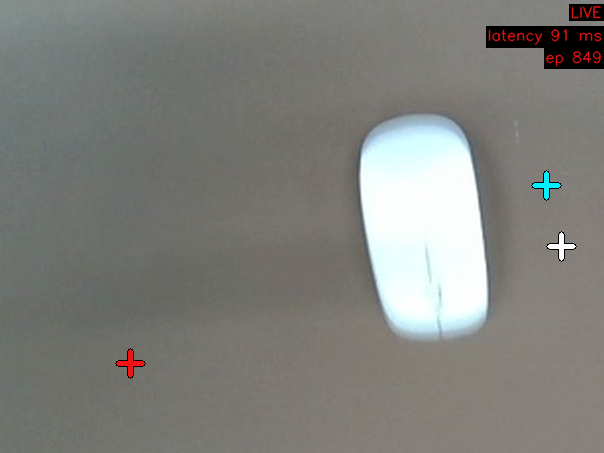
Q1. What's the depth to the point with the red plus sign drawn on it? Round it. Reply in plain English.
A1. About 18 inches.

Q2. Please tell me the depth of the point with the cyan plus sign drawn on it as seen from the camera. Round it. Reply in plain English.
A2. The depth is 15 inches.

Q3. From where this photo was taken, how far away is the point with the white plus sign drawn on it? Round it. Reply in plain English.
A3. Approximately 15 inches.

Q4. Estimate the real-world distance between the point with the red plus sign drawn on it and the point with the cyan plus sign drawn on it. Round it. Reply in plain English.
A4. The distance is about 10 inches.

